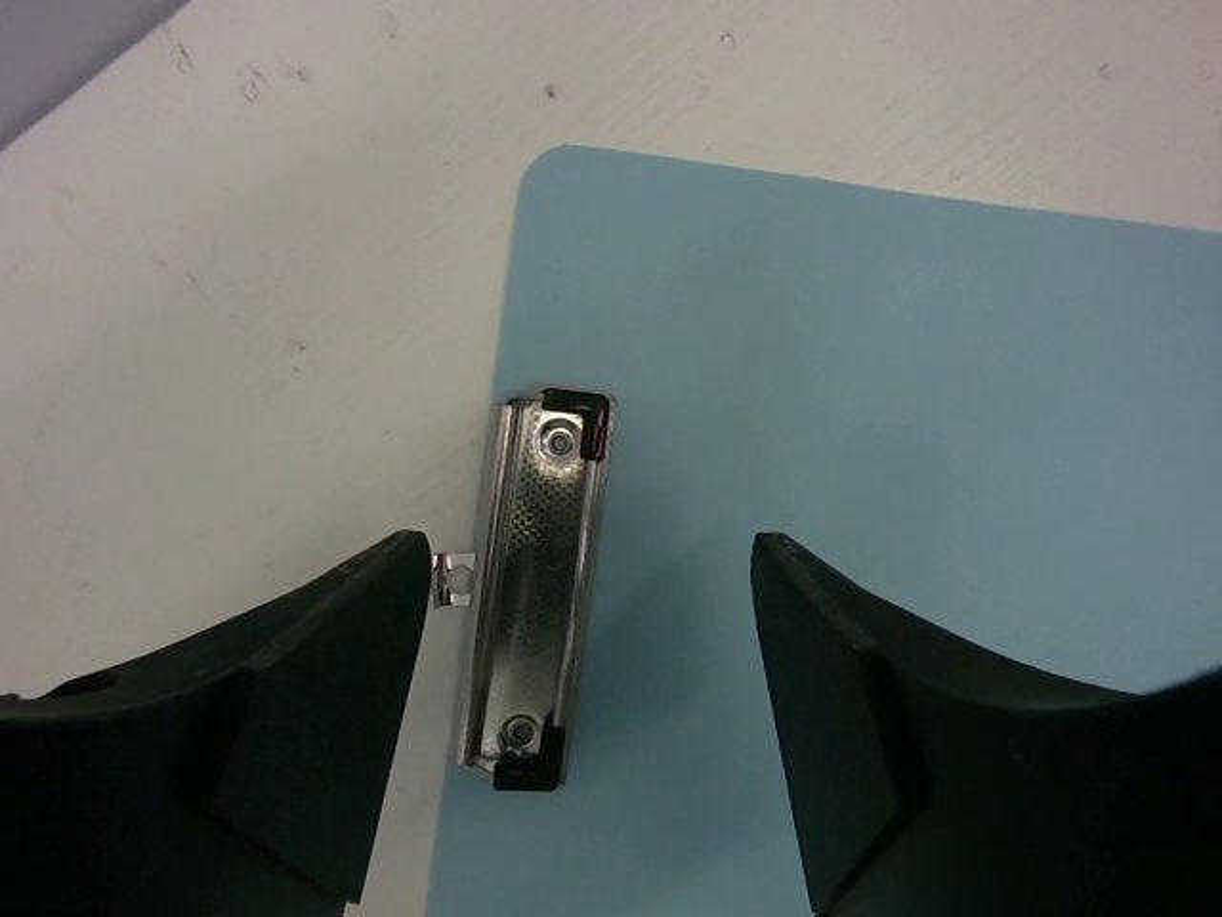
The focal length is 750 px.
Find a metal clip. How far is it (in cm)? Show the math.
Position in the image: (545, 583)
Endpoints: (503, 790), (557, 389)
Span in the image = sqrt((557 - 503)^2 + (790 - 389)^2) = 405 px
Actual span ≈ 9.5 cm
Depth = focal length * actual span / span in the image = 750 * 9.5 / 405 = 17.6 cm
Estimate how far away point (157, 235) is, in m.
0.18
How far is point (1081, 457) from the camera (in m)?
0.18
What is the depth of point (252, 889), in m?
0.08
